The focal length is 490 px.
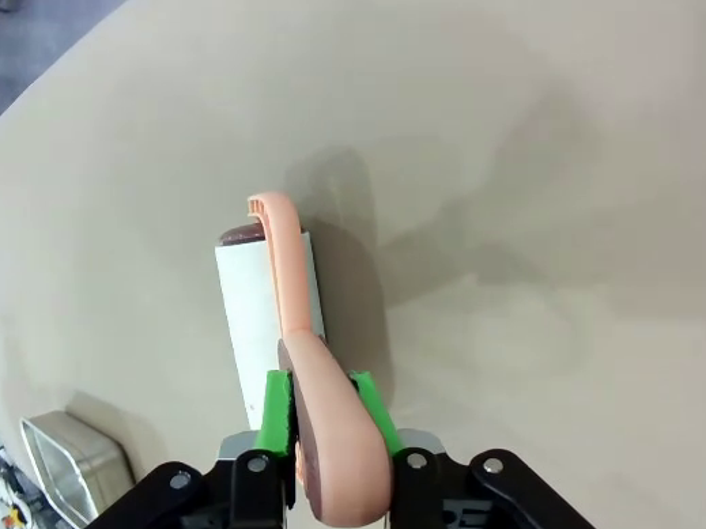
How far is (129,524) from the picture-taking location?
3.29 inches

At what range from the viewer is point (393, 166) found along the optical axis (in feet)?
0.693

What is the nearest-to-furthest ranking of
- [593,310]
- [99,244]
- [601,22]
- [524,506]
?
1. [524,506]
2. [601,22]
3. [593,310]
4. [99,244]

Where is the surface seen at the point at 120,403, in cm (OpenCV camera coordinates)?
(-21.1, 12.6, 40.3)

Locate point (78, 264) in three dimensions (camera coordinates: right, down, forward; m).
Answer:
(-0.248, -0.002, 0.399)

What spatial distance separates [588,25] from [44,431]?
556 mm

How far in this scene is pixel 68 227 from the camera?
39.8 cm

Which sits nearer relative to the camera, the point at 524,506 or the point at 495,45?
the point at 524,506

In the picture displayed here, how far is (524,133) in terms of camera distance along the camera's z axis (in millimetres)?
177

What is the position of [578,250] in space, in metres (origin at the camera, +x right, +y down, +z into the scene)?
(0.086, -0.006, 0.174)

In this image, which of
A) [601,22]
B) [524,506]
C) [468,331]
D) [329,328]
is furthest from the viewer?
[329,328]

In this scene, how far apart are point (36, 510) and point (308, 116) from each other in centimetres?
213.9

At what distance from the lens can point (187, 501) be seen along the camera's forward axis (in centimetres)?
9.3

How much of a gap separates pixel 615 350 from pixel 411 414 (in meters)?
0.102

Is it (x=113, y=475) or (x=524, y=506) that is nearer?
(x=524, y=506)

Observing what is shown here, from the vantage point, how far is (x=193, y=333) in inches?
12.33

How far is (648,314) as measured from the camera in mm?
162

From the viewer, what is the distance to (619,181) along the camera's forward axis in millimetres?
161

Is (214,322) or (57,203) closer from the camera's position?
(214,322)

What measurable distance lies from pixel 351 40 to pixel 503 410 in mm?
178

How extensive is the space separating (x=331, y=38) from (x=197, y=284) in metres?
0.171

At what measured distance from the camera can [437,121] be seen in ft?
0.643

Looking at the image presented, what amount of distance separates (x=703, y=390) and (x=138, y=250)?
13.71 inches
